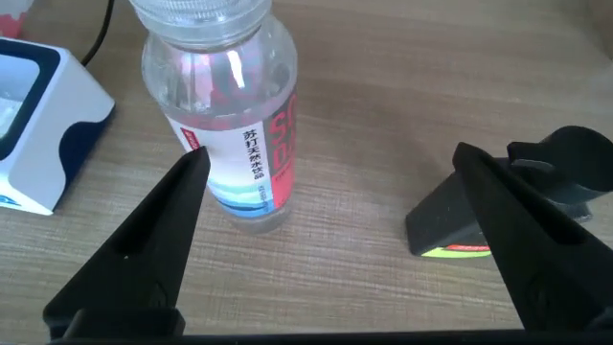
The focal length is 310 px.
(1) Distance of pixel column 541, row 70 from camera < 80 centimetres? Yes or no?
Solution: Yes
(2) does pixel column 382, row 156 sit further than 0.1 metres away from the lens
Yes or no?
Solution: Yes
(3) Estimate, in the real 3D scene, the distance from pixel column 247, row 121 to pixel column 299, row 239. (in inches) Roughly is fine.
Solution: 6 inches
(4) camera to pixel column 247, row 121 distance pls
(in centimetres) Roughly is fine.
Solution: 11 centimetres
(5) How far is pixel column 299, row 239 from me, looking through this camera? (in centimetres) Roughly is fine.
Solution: 24 centimetres
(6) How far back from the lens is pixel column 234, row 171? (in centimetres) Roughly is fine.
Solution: 14 centimetres
